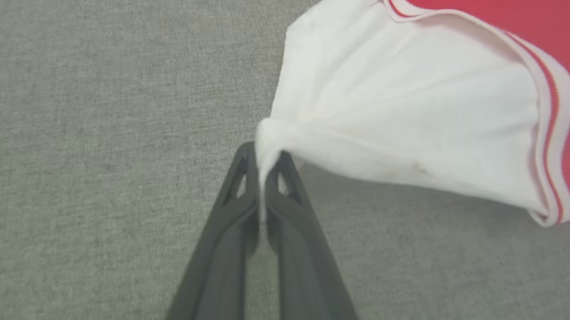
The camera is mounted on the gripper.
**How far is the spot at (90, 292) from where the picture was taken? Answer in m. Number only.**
0.128

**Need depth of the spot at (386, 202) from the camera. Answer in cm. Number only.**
15.1

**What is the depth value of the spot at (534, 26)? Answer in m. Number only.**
0.194

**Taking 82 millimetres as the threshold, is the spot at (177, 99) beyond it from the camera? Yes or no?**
Yes

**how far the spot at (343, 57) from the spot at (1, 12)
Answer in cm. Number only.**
19.4

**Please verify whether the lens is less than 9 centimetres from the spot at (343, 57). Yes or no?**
No

